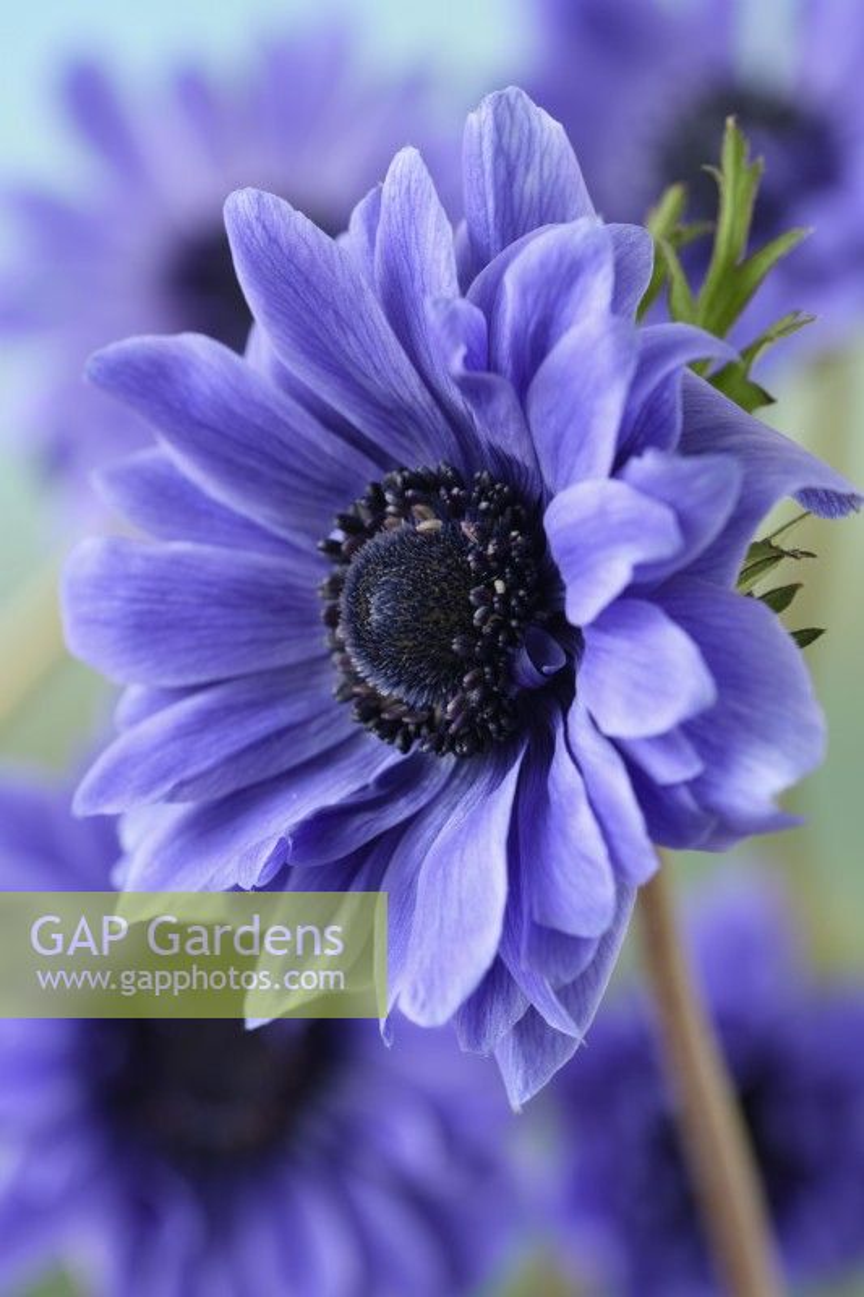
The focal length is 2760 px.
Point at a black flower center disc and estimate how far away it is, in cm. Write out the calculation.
Pixel: (435, 607)
Endpoints: (428, 749), (441, 464)
Size in pixels = sqrt((441 - 428)^2 + (749 - 464)^2) = 285 px
Real size ≈ 2.0 cm
Depth = focal length * real size / size in pixels = 2760 * 2.0 / 285 = 19.4 cm
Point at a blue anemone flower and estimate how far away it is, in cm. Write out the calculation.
Pixel: (446, 592)
Endpoints: (414, 154), (511, 1095)
Size in pixels = sqrt((511 - 414)^2 + (1095 - 154)^2) = 946 px
Real size ≈ 6.1 cm
Depth = focal length * real size / size in pixels = 2760 * 6.1 / 946 = 17.8 cm
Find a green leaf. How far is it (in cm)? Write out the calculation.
Pixel: (725, 266)
Endpoints: (728, 120), (744, 409)
Size in pixels = sqrt((744 - 728)^2 + (409 - 120)^2) = 289 px
Real size ≈ 1.9 cm
Depth = focal length * real size / size in pixels = 2760 * 1.9 / 289 = 18.1 cm
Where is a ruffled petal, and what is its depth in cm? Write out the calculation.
Pixel: (235, 432)
Endpoints: (109, 347), (342, 506)
Size in pixels = sqrt((342 - 109)^2 + (506 - 347)^2) = 282 px
Real size ≈ 1.9 cm
Depth = focal length * real size / size in pixels = 2760 * 1.9 / 282 = 18.6 cm
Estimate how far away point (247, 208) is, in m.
0.175
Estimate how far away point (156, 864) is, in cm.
18.3
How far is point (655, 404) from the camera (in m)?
0.164
